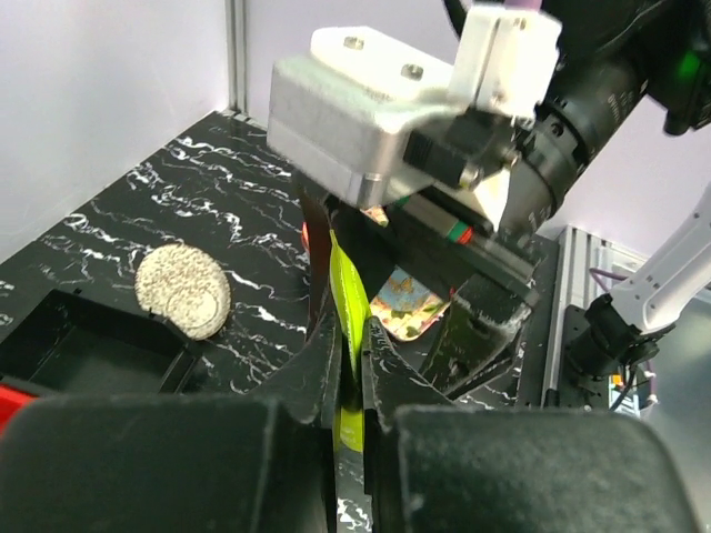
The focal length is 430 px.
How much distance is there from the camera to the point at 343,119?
10.9 cm

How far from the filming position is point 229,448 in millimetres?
41

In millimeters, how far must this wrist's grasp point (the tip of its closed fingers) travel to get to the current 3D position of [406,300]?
490

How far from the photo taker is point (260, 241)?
0.68 metres

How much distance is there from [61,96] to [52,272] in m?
0.23

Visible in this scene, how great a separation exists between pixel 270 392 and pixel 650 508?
0.06 metres

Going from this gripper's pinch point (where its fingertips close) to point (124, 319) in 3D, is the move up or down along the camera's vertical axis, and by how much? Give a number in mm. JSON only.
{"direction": "down", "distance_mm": 36}

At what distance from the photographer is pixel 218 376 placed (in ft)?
1.74

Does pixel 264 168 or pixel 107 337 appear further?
pixel 264 168

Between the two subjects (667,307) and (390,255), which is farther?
(667,307)

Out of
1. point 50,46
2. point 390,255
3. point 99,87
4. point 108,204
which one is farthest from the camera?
point 108,204

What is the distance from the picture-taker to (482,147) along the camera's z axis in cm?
11.6

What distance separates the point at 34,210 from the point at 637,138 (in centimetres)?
92.2

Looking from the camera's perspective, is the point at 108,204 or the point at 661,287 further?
the point at 108,204

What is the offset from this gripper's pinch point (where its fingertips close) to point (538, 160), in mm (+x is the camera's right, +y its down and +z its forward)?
(76, -64, 27)

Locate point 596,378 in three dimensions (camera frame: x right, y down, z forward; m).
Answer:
(0.341, 0.154, 0.613)

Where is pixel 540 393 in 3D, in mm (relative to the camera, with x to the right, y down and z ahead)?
(256, 172, 602)

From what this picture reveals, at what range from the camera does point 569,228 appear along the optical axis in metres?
0.85

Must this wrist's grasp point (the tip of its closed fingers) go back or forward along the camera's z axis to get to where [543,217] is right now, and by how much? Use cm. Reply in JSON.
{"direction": "forward", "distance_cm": 4.0}

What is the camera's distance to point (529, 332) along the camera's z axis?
67.0 cm

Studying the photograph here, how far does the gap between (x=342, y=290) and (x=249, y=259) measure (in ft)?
1.80

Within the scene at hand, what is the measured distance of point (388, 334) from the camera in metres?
0.12

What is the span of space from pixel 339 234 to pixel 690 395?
707 mm

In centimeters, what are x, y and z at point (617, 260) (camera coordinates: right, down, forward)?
(49.2, -1.9, 81.3)

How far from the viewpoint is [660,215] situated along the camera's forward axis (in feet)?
2.55

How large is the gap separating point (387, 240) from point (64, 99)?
57.8cm

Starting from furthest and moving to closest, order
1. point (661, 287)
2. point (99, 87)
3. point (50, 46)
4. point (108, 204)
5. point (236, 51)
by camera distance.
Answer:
point (236, 51), point (108, 204), point (99, 87), point (50, 46), point (661, 287)
